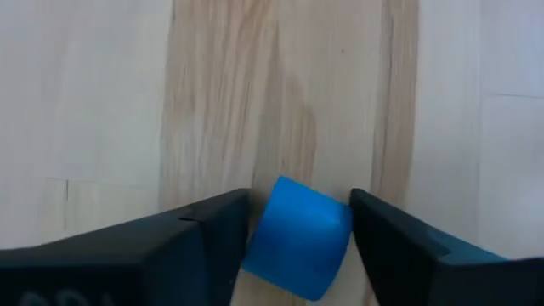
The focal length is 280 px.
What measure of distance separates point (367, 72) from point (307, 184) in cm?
4.9

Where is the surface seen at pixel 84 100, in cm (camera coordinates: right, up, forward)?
(-7.4, 2.1, 10.6)

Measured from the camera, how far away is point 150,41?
106mm

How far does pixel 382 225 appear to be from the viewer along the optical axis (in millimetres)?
79

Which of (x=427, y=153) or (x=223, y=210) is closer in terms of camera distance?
(x=223, y=210)

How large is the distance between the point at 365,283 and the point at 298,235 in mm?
37

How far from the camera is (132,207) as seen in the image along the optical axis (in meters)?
0.104

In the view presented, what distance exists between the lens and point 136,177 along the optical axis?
4.10 inches

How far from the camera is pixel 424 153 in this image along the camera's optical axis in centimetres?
10.3

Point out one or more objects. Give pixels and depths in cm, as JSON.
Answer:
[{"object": "blue cube", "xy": [297, 238], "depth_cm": 8.6}]

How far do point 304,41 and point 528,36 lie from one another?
0.280 feet

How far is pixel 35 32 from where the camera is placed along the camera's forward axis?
107mm

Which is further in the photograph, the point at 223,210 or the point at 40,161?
the point at 40,161

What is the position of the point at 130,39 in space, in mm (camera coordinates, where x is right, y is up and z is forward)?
(-56, 45, 107)

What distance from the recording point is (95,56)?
10.7 centimetres

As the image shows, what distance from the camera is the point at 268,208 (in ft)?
0.289

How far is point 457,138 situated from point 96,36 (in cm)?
14.5
